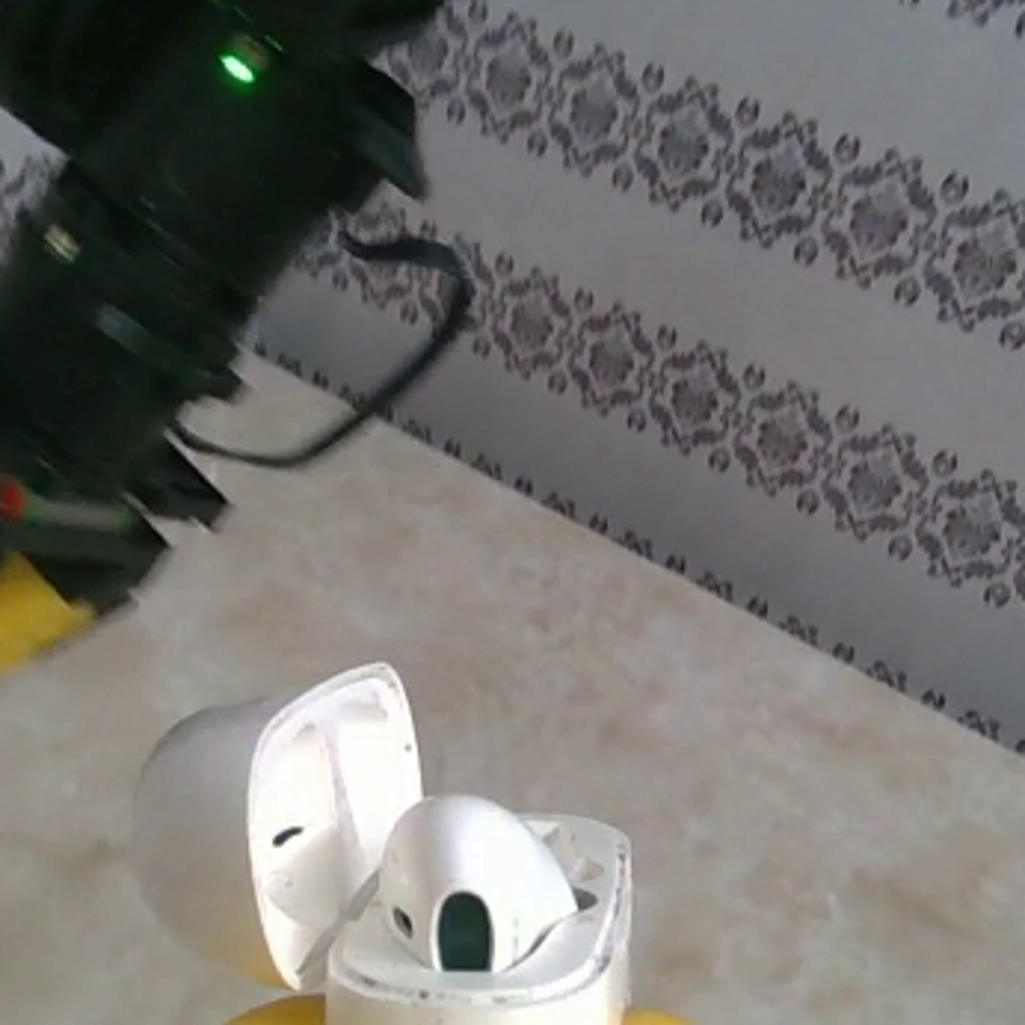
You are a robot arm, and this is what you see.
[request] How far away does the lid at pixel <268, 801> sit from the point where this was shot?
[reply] Roughly 3.2 inches from the viewpoint.
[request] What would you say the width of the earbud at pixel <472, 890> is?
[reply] I'd put it at 0.5 inches.
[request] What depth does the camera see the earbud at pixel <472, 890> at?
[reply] Looks like 3.1 inches.
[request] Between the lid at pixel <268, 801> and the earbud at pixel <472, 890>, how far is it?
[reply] Somewhere around 0.6 inches.
